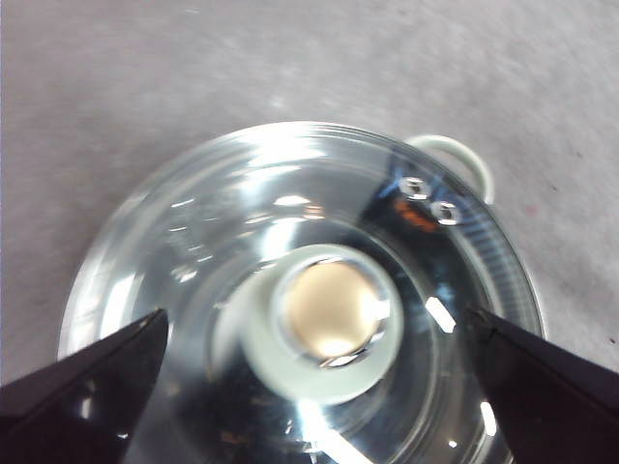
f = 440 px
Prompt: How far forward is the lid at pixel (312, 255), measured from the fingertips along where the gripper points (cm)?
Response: 7 cm

